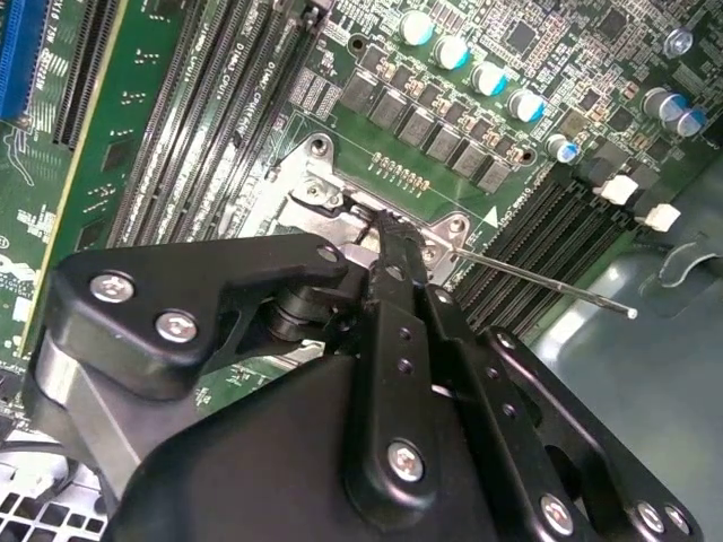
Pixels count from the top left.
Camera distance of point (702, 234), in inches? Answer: 5.8 inches
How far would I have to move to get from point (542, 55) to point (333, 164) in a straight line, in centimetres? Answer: 7.2 centimetres
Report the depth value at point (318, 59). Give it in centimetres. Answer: 13.2 centimetres
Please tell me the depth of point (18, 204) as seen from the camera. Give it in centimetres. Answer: 15.2 centimetres
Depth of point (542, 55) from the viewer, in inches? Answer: 5.3 inches
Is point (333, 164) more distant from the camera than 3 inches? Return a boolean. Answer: True
